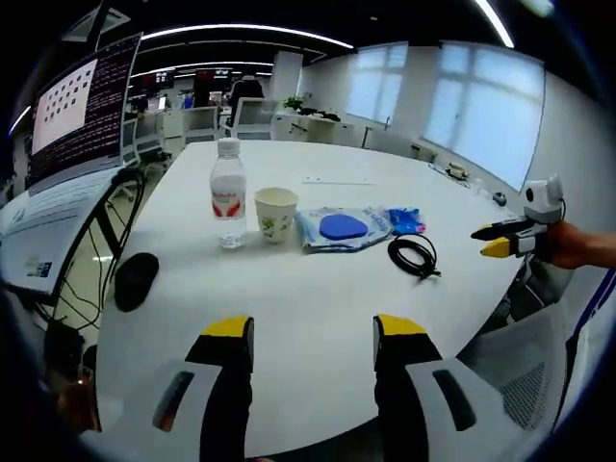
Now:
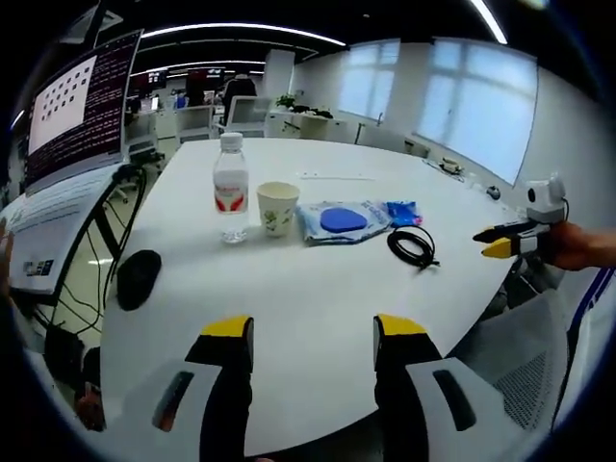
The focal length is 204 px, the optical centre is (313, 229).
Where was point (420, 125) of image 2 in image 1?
[427, 129]
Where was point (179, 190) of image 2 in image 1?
[181, 192]
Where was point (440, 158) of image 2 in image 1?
[446, 163]
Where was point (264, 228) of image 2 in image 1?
[262, 234]
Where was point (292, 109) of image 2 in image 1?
[299, 111]
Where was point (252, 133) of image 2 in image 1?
[259, 134]
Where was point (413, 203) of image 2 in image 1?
[416, 210]
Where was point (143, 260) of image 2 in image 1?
[141, 263]
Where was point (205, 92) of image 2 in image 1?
[211, 93]
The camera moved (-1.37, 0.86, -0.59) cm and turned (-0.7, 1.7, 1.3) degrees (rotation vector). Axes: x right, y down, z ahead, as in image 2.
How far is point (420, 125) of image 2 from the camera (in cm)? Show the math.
Match in image 1: (427, 129)
Lens distortion: too large to triangulate
Estimated depth ≈ 242.4 cm
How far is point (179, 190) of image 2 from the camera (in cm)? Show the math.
Match in image 1: (181, 192)
Lens distortion: too large to triangulate
Estimated depth ≈ 43.8 cm
